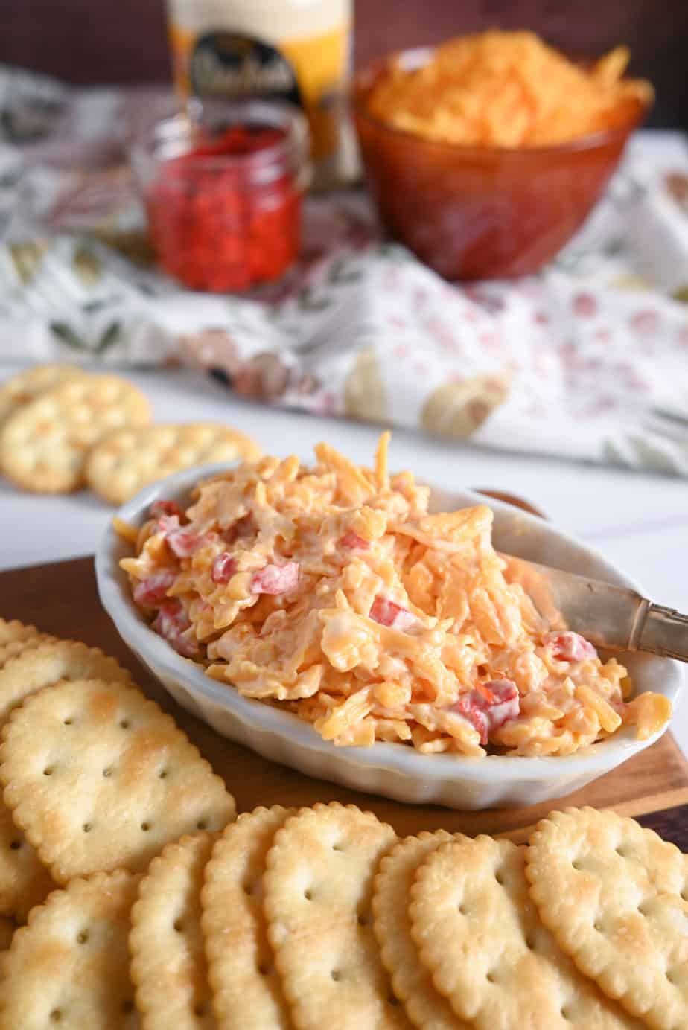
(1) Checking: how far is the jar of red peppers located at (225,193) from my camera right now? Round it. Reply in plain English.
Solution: 55 cm.
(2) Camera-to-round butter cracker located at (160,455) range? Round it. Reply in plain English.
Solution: About 50 cm.
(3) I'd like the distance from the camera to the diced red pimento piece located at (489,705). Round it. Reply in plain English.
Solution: 39 cm or so.
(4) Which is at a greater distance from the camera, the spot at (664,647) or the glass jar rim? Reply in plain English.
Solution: The glass jar rim is more distant.
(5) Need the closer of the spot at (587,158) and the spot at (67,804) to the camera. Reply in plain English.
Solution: Closer: the spot at (67,804)
